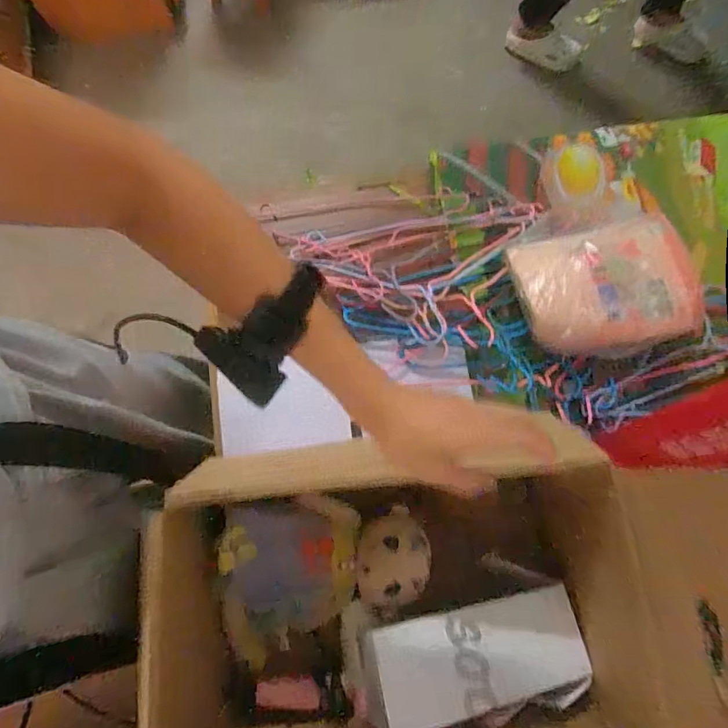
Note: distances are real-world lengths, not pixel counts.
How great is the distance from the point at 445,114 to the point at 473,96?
11.7cm

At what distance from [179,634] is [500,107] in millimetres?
1765

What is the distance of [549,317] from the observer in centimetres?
66.1

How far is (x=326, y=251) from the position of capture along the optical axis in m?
0.75

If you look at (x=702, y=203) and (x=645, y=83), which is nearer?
(x=702, y=203)

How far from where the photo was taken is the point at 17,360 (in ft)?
1.38

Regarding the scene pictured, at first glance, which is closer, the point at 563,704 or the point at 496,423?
the point at 496,423

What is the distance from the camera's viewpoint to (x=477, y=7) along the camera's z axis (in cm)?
149.7

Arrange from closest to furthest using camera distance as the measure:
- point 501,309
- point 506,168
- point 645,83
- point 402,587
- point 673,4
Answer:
point 402,587
point 501,309
point 506,168
point 673,4
point 645,83

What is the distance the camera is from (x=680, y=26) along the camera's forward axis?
1428 millimetres

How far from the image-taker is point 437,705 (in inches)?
18.66

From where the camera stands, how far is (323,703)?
22.34 inches

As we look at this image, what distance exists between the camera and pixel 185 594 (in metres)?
0.50

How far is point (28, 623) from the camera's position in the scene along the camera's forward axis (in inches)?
13.31

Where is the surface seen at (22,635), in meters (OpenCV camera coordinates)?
(-0.248, 0.197, 0.333)

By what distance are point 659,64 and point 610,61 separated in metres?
0.15

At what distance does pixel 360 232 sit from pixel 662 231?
0.47 m

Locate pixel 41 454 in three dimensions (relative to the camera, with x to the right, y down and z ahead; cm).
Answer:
(-24.5, 6.9, 34.9)

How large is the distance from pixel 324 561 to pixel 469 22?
1726 millimetres

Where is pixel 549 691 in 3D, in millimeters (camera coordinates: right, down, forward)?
(206, 365, 511)

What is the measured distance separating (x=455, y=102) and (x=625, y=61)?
0.58 meters

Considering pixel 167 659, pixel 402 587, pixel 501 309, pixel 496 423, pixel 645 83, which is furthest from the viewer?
pixel 645 83

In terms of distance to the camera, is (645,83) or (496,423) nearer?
(496,423)
